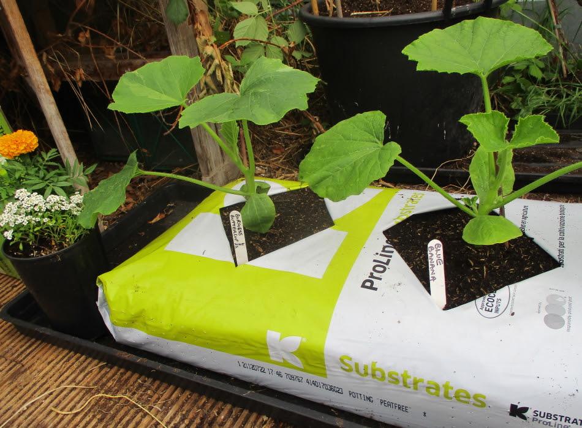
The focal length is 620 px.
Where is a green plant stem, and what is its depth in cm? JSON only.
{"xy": [193, 180], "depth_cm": 97.4}
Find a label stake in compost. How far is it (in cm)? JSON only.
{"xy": [437, 272], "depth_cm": 84.6}
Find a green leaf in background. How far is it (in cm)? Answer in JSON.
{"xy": [476, 47], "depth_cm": 83.4}
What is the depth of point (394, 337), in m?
0.811
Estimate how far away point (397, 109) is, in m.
1.206
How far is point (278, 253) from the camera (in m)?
0.963
